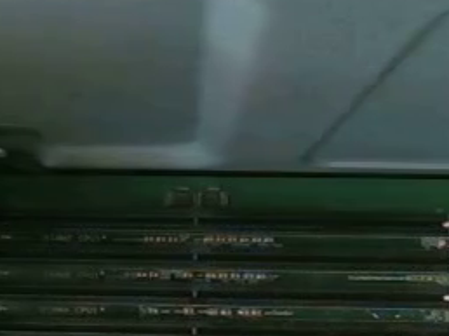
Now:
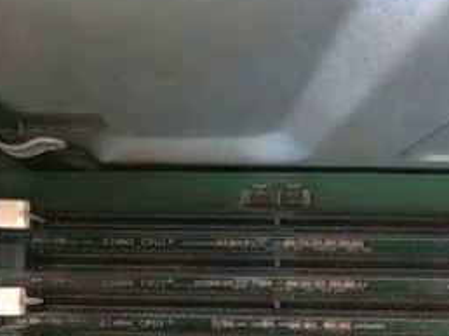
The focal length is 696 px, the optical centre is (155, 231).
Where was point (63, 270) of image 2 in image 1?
[8, 263]
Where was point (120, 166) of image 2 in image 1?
[61, 170]
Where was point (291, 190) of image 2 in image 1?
[210, 192]
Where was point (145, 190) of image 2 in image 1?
[81, 192]
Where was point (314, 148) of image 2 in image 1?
[224, 156]
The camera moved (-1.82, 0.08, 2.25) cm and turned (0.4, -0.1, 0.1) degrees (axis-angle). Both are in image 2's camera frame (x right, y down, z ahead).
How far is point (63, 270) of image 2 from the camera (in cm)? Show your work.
In image 1: (8, 263)
Lens distortion: small
With the camera's turn undone = (8, 263) rotated by (-0.4, 0.1, -0.1) degrees = (9, 268)
Disparity in x = 9 - 63 = -54 px
Pixels from centre = 9 - 155 = -146 px
Depth = (focal length * move right - pixels from centre * move ahead) / disparity = (696 * (-1.82) - (-146) * 2.25) / (-54) = (-1266.72 - (-328.5)) / (-54) = -938.22 / (-54) = 17.4 cm
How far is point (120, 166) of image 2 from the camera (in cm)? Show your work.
In image 1: (61, 170)
Lens distortion: small
With the camera's turn undone = (61, 170) rotated by (-0.4, 0.1, -0.1) degrees = (62, 175)
Disparity in x = 62 - 120 = -58 px
Pixels from centre = 62 - 155 = -93 px
Depth = (focal length * move right - pixels from centre * move ahead) / disparity = (696 * (-1.82) - (-93) * 2.25) / (-58) = (-1266.72 - (-209.25)) / (-58) = -1057.47 / (-58) = 18.2 cm
